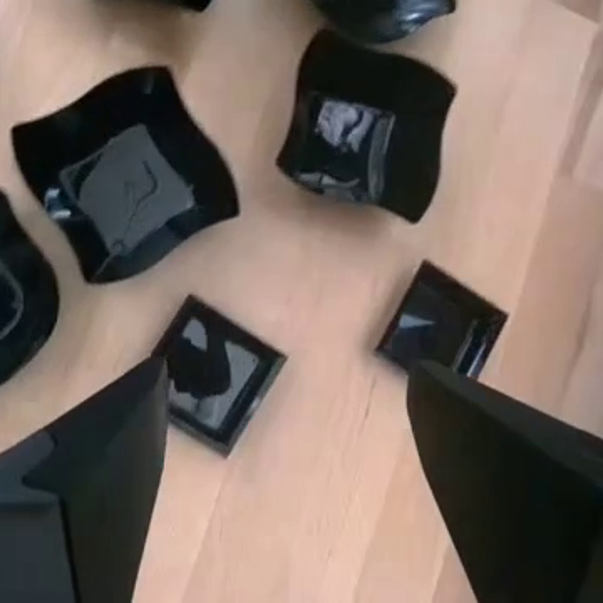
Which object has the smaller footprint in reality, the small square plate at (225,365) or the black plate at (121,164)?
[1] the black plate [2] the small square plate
[2] the small square plate
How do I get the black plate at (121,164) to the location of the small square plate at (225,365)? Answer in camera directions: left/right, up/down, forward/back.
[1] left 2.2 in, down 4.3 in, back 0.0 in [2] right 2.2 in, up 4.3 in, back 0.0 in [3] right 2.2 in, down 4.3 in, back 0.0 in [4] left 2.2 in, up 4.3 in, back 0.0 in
[3] right 2.2 in, down 4.3 in, back 0.0 in
